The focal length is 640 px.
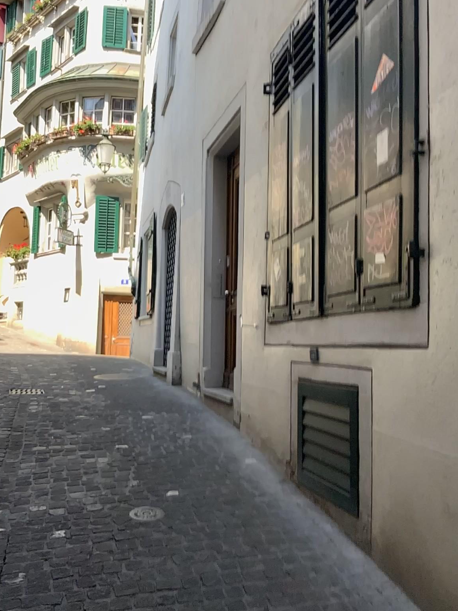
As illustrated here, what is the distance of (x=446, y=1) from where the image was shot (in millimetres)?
2417

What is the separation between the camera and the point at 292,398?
4082 mm

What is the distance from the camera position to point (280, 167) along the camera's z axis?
14.8ft

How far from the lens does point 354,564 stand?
2.90 m

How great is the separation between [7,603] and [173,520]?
3.43ft

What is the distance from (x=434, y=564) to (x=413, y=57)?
81.1 inches

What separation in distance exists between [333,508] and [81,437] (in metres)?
2.32

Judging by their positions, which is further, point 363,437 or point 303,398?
point 303,398

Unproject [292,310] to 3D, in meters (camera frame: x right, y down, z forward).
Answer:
(0.42, 0.03, 4.22)

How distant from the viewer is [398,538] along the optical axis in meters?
2.73

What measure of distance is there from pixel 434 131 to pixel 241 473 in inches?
103

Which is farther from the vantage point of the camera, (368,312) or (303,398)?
(303,398)

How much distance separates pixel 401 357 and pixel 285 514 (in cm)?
126

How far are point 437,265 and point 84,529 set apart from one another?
2182 mm

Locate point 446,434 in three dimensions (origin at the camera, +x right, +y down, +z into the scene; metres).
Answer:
(0.81, 0.48, 2.39)

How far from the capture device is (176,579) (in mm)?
2746

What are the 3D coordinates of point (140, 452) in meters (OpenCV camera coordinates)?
(-0.65, 1.07, 4.66)

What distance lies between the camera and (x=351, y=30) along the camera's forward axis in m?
3.35

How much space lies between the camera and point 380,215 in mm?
2981

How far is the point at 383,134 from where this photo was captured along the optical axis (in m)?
2.96
